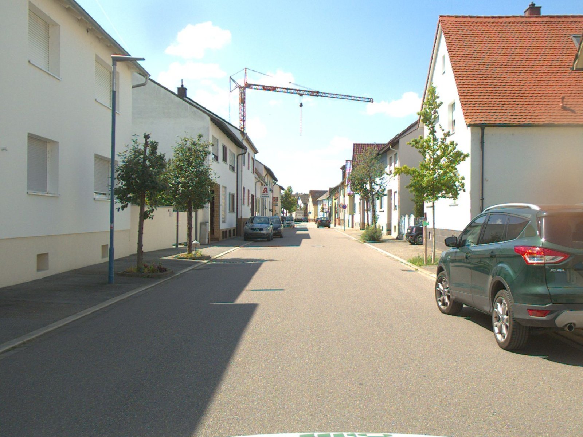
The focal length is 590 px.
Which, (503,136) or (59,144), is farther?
(503,136)

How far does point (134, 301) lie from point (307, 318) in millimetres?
3880

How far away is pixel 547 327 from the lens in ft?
22.6

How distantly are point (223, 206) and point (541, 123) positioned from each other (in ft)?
71.8

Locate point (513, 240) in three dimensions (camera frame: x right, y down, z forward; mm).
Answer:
(2695, 258, 7029)

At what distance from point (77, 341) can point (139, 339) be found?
2.47 feet

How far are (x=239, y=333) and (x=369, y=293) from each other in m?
4.93

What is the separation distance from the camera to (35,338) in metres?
7.79

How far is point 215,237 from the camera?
1421 inches

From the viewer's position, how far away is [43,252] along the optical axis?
45.9 ft

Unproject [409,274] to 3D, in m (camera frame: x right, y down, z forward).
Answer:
(3.40, 1.54, 16.87)

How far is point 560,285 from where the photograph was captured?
6.00m

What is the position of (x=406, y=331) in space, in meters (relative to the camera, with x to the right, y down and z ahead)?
(1.60, 1.49, 8.12)

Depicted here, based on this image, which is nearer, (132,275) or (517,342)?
(517,342)

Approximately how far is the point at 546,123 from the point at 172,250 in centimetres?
1556

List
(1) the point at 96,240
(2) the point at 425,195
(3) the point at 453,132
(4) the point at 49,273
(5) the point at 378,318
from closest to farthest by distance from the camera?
1. (5) the point at 378,318
2. (4) the point at 49,273
3. (1) the point at 96,240
4. (2) the point at 425,195
5. (3) the point at 453,132

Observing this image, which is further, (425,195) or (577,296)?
(425,195)

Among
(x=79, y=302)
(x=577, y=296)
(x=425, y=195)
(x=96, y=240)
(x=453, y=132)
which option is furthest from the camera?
(x=453, y=132)

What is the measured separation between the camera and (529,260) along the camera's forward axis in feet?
20.8

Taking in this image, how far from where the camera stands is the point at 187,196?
21710 millimetres

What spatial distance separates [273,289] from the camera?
12.7m

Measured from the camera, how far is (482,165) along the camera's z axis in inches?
838

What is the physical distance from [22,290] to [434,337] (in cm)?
833
